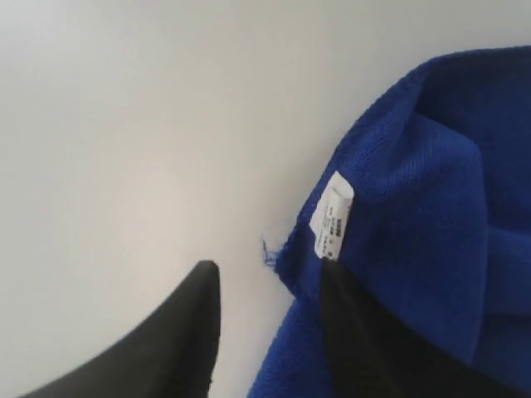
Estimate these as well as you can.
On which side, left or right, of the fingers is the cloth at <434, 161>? Right.
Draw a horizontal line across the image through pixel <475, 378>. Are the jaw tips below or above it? Above.
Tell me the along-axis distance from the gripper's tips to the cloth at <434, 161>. 48 millimetres.
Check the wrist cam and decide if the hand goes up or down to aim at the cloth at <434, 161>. Up.
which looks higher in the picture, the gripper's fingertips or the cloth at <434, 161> The cloth at <434, 161>.
